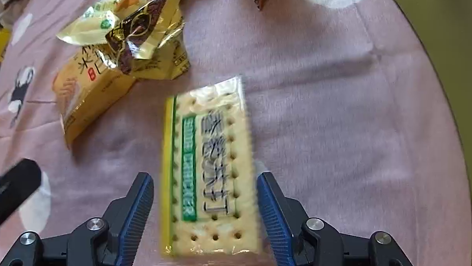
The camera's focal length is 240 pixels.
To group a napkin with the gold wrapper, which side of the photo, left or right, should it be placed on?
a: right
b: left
b

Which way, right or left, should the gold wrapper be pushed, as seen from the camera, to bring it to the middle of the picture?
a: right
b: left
a

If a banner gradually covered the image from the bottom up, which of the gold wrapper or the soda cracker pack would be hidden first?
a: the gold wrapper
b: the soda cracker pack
b

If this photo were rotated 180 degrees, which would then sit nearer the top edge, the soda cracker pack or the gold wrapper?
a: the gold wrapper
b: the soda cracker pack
b

